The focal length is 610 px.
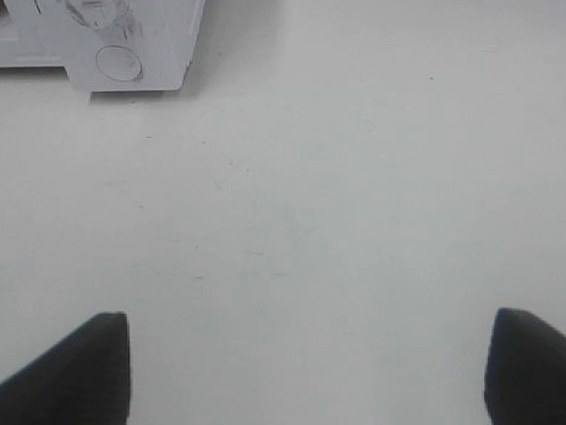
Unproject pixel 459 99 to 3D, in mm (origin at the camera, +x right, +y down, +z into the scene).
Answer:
(153, -98, 522)

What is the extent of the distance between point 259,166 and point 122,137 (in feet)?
0.401

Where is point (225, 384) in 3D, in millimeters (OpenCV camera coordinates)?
(-34, 103, 374)

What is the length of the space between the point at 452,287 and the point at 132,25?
0.308m

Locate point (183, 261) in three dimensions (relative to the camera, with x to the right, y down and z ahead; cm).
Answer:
(-6.9, 3.5, 43.3)

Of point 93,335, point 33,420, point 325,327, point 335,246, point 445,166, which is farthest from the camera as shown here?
point 445,166

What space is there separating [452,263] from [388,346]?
79 mm

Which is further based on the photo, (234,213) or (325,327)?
(234,213)

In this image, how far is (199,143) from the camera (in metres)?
0.506

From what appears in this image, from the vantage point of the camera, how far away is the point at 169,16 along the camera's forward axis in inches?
18.89

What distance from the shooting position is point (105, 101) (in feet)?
1.789

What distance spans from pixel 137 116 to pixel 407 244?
259 mm

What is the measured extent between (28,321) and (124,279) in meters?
0.064

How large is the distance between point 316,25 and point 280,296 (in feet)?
1.019

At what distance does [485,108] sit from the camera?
1.686ft

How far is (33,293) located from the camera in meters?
0.426

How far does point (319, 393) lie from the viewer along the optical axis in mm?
365

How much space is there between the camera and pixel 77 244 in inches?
17.70

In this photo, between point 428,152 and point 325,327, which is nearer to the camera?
point 325,327

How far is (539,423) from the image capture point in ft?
0.324

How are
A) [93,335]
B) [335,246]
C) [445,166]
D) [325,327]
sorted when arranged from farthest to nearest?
[445,166], [335,246], [325,327], [93,335]

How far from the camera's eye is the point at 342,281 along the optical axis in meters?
0.413
